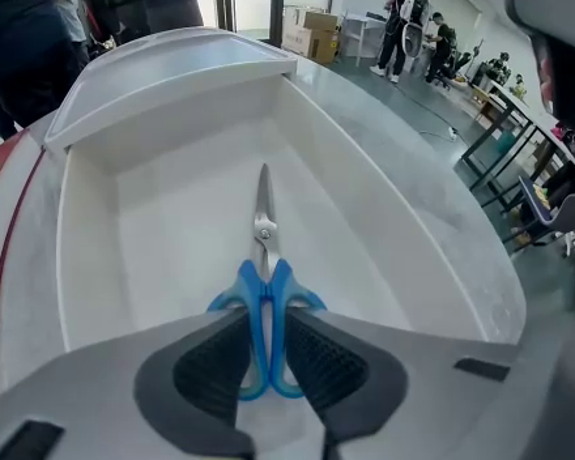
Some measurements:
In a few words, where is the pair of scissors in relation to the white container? Inside the white container.
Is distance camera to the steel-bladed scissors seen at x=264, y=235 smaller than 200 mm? yes
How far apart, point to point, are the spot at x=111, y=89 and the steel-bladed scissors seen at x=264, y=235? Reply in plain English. Around 178 mm.
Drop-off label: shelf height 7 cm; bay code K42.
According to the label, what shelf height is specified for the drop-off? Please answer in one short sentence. The label specifies a shelf height of 7 cm.
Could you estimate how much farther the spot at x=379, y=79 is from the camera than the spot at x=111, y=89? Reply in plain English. It's 2050 mm deeper.
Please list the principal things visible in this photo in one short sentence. The photo shows a pair of scissors, a white open container, gripper jaws, cardboard boxes, tables, a chair and several people.
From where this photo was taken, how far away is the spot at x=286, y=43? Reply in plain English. Its depth is about 2115 mm.
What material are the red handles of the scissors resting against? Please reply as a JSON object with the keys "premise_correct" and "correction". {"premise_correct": false, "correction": "The handles of the scissors are blue, not red."}
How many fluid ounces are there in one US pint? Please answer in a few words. 16 US fluid ounces.
